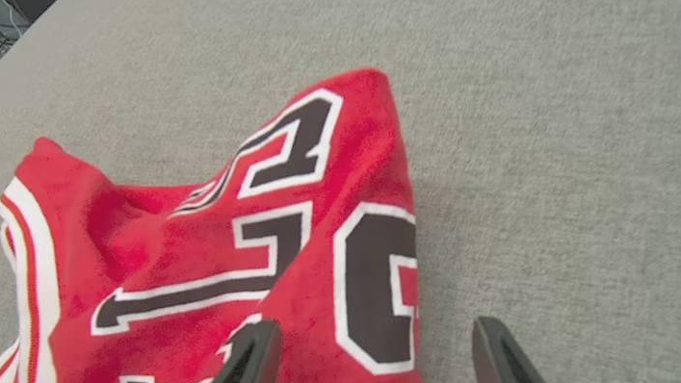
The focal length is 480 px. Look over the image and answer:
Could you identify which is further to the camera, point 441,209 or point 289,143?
point 441,209

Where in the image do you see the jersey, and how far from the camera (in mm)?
(178, 292), 129 mm

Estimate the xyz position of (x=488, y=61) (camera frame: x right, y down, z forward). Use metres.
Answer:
(0.058, -0.050, 0.196)

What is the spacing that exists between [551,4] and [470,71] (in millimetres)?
43

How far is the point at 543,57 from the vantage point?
0.604 feet

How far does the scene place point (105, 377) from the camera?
13.3 centimetres

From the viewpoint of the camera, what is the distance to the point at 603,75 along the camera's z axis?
16.7 centimetres

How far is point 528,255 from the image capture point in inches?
5.46

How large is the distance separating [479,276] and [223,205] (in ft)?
0.253

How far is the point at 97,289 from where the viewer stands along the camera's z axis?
15.4cm

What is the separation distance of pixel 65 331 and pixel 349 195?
9.2 cm

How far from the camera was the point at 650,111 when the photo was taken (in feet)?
0.492

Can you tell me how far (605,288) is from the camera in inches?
4.87

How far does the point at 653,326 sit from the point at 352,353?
0.078 m

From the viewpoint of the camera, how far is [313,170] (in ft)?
0.395

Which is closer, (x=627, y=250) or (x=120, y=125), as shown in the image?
(x=627, y=250)

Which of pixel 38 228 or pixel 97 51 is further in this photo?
pixel 97 51

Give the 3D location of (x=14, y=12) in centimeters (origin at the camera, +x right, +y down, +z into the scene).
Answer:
(-92.1, -49.6, 150.5)
